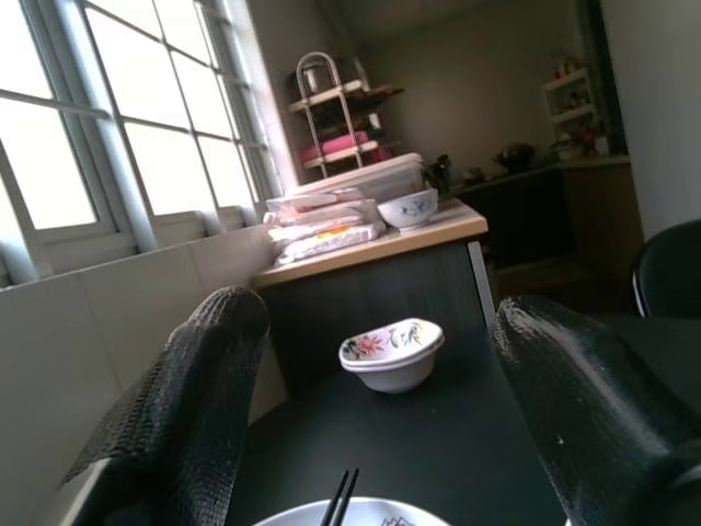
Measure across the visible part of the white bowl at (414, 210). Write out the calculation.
Actual size ≈ 10.3 cm
Edges: (385, 220), (437, 203)
Apparent size = √((437 - 385)² + (220 - 203)²) = 55 px
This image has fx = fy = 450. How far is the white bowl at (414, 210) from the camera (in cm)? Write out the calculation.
Depth = focal length · actual size / apparent size = 450 · 10.3 / 55 = 84.3 cm
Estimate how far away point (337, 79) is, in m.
1.23
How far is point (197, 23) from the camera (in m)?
1.03
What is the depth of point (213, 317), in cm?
8.1
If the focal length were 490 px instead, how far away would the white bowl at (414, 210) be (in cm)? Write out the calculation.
Depth = focal length · actual size / apparent size = 490 · 10.3 / 55 = 91.8 cm
